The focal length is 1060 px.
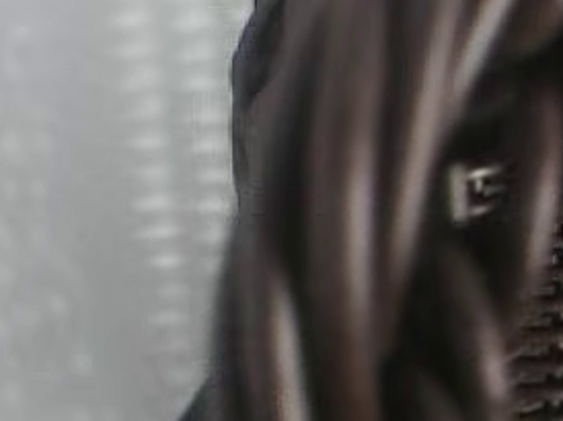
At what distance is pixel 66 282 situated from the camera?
23.5 centimetres

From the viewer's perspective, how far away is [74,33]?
0.720 feet

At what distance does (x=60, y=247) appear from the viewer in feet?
0.761

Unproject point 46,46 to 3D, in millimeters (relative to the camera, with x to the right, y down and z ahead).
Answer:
(-48, -34, 218)

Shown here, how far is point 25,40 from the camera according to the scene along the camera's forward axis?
0.216m

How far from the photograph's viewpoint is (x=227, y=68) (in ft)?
0.769

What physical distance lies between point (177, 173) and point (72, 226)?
0.083ft

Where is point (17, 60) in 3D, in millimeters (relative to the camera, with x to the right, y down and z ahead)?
(-53, -30, 217)

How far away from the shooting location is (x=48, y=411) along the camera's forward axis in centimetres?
24.2

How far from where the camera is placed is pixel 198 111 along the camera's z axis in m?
0.235

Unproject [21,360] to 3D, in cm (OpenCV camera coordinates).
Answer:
(-5.6, 3.2, 23.6)

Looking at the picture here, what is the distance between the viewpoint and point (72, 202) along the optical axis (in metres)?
0.230

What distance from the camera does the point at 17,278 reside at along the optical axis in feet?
0.755
